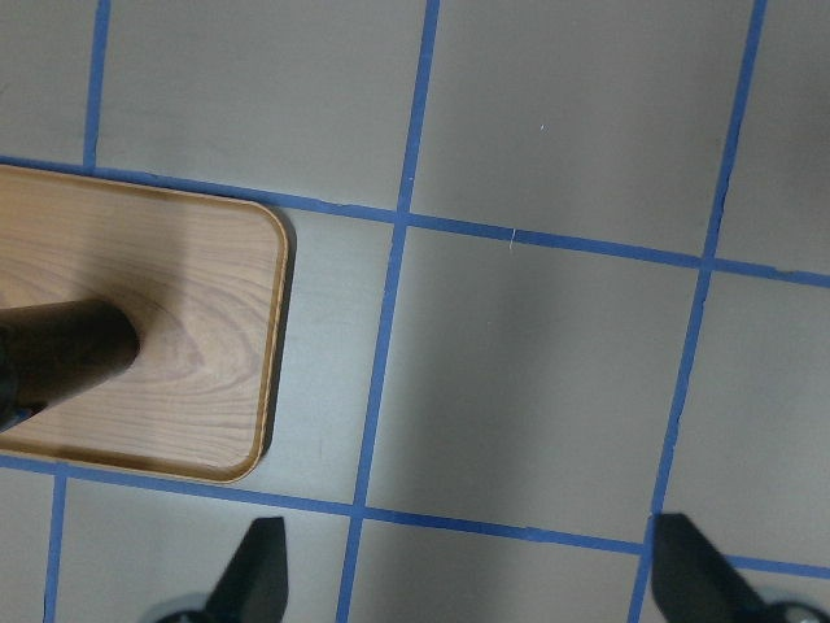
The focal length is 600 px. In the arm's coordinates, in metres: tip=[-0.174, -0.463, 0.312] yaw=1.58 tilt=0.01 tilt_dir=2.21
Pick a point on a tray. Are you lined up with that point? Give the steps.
Tray: at (195, 265)
Going straight down, the gripper lands at: (432, 345)
Error right in the image ~ -0.183 m
Error up in the image ~ 0.065 m
Image right, in the arm's axes = (cos(yaw), sin(yaw)) = (cos(1.58), sin(1.58)) = (-0.009, 1.000)
Image up, in the arm's axes = (-sin(yaw), cos(yaw)) = (-1.000, -0.009)
Move = error right * image right + error up * image up = -0.183 * (-0.009, 1.000) + 0.065 * (-1.000, -0.009) = (-0.063, -0.184) m
Target = tip + move = (-0.174, -0.463) + (-0.063, -0.184) = (-0.237, -0.647) m
Length of the move = sqrt((-0.063)**2 + (-0.184)**2) = 0.194 m
Lined up (within 0.02 m)? 0.194 >= 0.02, so no
